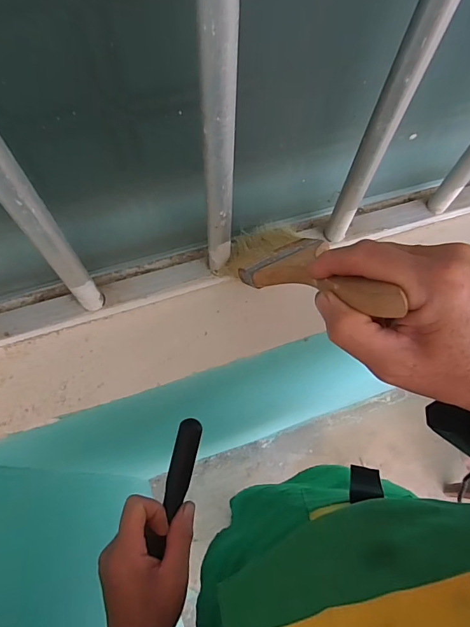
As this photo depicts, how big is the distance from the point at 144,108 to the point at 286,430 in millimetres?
1258

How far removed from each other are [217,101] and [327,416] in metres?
1.31

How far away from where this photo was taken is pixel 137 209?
0.31 metres

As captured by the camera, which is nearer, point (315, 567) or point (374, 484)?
point (315, 567)

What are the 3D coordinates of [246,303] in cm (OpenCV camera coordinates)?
(1.1, -0.8, 36.1)

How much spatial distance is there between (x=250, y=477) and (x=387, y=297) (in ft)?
4.04

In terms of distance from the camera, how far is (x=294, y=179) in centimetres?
33.4

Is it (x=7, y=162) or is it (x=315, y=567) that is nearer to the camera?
(x=7, y=162)

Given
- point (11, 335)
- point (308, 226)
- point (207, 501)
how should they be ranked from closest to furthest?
point (11, 335) → point (308, 226) → point (207, 501)

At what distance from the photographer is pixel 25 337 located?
0.34 meters

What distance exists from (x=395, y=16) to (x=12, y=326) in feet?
1.16

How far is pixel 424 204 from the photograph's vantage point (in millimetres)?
403

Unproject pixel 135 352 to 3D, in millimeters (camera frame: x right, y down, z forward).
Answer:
(-87, 35, 344)

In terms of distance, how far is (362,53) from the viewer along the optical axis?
248 millimetres

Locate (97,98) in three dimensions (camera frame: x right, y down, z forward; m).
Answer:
(-0.074, -0.115, 0.214)

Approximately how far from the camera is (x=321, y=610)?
0.22 meters

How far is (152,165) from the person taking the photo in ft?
0.88

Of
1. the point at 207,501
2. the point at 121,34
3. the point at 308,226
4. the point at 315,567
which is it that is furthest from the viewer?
the point at 207,501

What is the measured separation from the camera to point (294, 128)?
0.28 metres

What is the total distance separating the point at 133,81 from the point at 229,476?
1.26 meters

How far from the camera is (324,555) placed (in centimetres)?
24.7

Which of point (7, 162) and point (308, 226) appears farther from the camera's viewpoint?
point (308, 226)

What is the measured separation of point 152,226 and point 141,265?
5.1 cm
